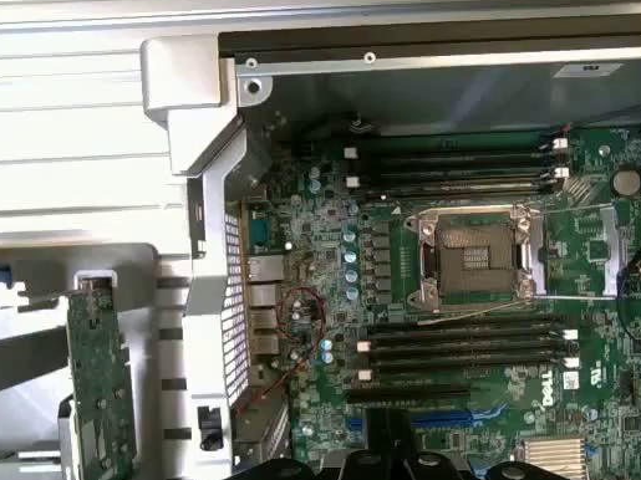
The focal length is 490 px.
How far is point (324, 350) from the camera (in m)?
0.359
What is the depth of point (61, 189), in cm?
37.8
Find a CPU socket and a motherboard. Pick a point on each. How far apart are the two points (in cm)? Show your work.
CPU socket: pixel (477, 249), depth ≈ 35.8 cm
Motherboard: pixel (435, 274), depth ≈ 35.8 cm
Offset in the image plane ≈ 3.6 cm
Depth offset = 35.8 - 35.8 = 0.0 cm
Distance = sqrt(offset in the image plane^2 + depth offset^2) = sqrt(3.6^2 + 0.0^2) = 3.6 cm
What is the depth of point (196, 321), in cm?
20.9
